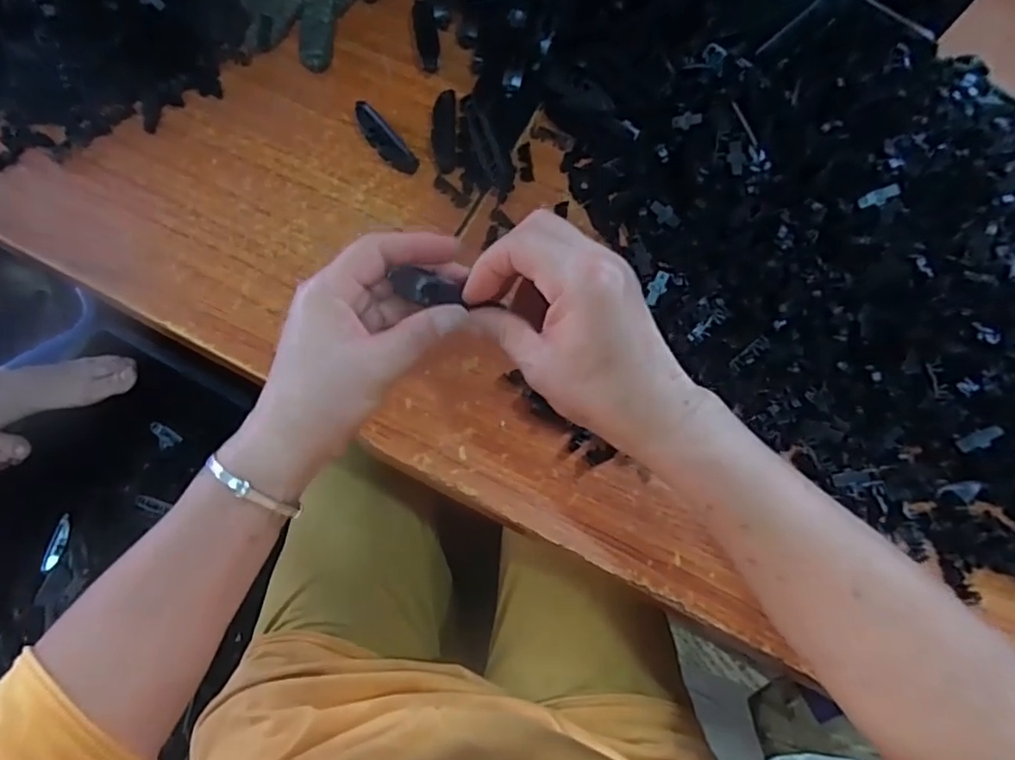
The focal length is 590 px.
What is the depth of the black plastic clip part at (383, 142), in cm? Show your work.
Endpoints: (355, 103), (415, 172)
True span ~ 7.6 cm
Span in the image = sqrt((415 - 355)**2 + (172 - 103)**2) = 91 px
Distance from the camera = focal length * true span / span in the image = 590 * 7.6 / 91 = 49.3 cm
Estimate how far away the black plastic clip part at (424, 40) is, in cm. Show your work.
Endpoints: (422, 0), (430, 73)
True span ~ 6.7 cm
Span in the image = sqrt((430 - 422)**2 + (73 - 0)**2) = 73 px
Distance from the camera = focal length * true span / span in the image = 590 * 6.7 / 73 = 54.2 cm
